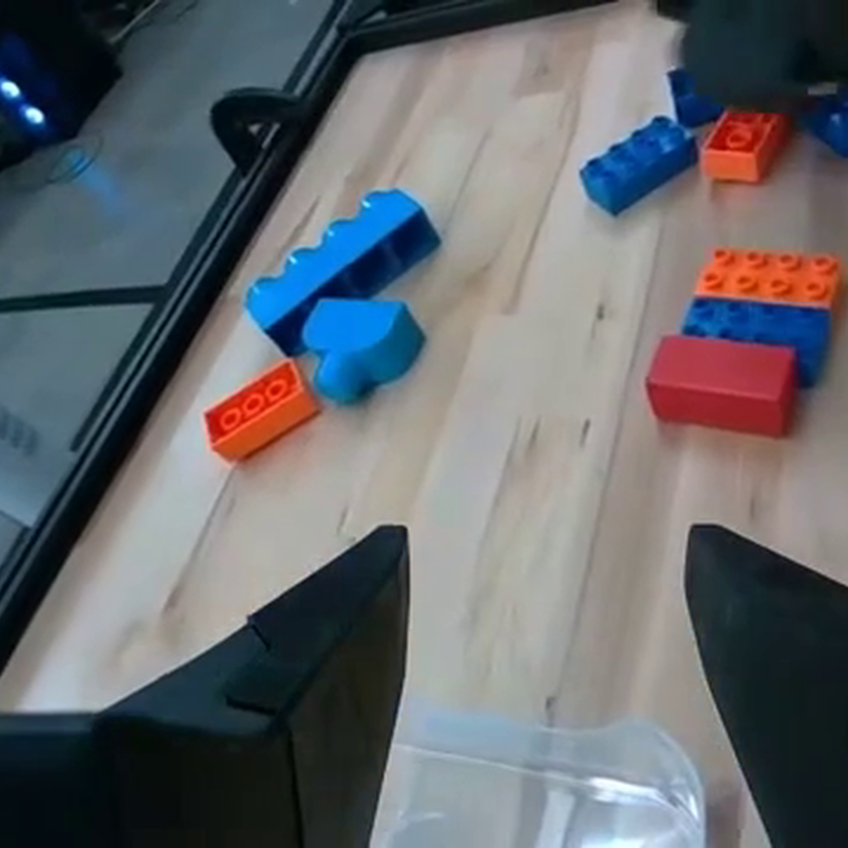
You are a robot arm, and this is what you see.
**Question:** Could you tell me how far apart the red block located at (721, 385) and the blue block located at (378, 243) really are? Reply in plain English.
**Answer:** About 0.245 metres.

**Question:** Okay, and how long is the orange block located at (272, 403)? Reply in plain English.
**Answer:** I make the orange block located at (272, 403) about 0.066 metres.

**Question:** How big is the red block located at (721, 385) along its longest side? Reply in plain English.
**Answer:** 0.062 metres end to end.

**Question:** Tell me the distance from the camera to the blue block located at (378, 243). Reply in plain English.
**Answer:** 0.481 metres.

**Question:** How wide is the red block located at (721, 385), so I know how far to open the claw? Reply in plain English.
**Answer:** Looks like 0.038 metres.

**Question:** Which is the more faraway one, the red block located at (721, 385) or the orange block located at (272, 403)? Reply in plain English.
**Answer:** The orange block, it's more distant.

